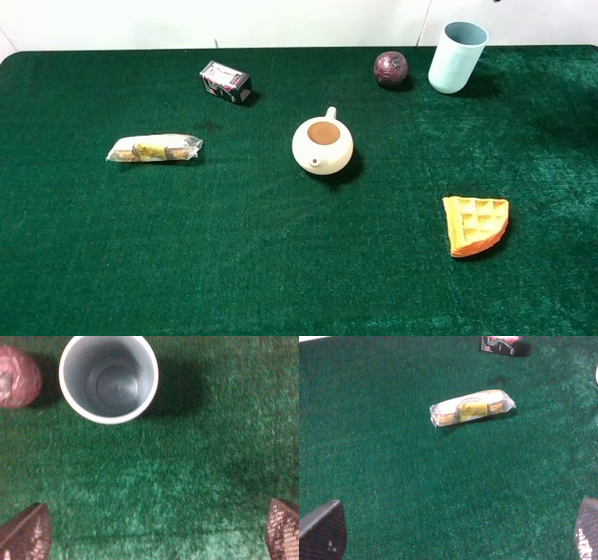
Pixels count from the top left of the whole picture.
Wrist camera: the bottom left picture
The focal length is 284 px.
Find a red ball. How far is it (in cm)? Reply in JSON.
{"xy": [16, 377], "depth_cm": 25.9}
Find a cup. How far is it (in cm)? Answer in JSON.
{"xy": [108, 378], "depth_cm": 31.0}
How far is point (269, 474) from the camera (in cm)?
34.3
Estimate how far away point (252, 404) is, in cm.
33.0
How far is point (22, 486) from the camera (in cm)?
32.4
